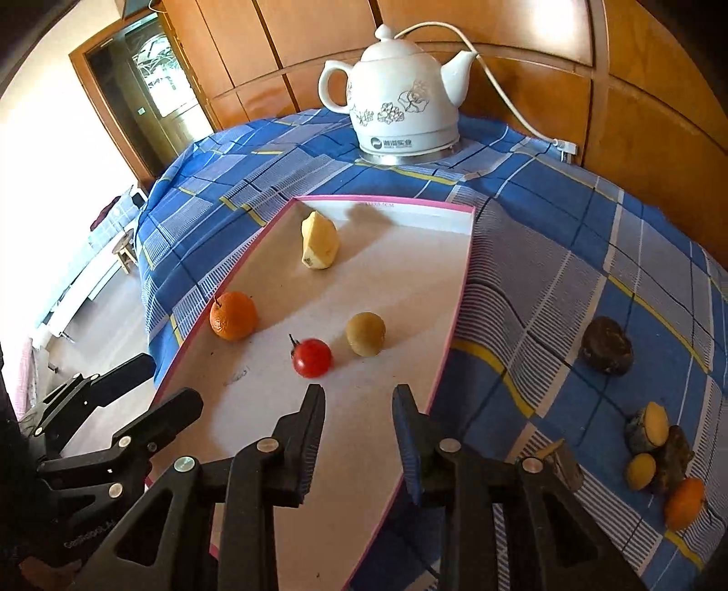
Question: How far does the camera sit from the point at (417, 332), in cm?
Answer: About 18.5 centimeters.

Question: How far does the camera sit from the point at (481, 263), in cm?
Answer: About 19.6 centimeters.

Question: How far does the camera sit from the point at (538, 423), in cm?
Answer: About 13.8 centimeters.

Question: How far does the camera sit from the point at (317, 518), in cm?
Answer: About 13.3 centimeters.

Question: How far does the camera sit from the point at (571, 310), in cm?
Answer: About 17.0 centimeters.

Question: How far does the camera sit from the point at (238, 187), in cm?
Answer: About 37.4 centimeters.

